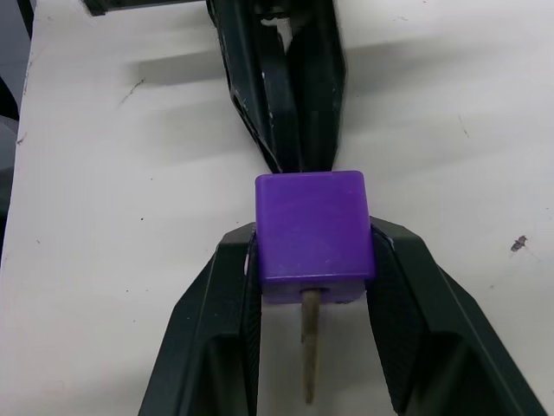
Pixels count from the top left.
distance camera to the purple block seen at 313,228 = 0.081 meters.
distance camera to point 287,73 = 0.099 meters.
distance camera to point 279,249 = 0.080 meters.
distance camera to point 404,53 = 0.139 meters.
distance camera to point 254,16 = 0.100 meters.
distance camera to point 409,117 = 0.125 meters.
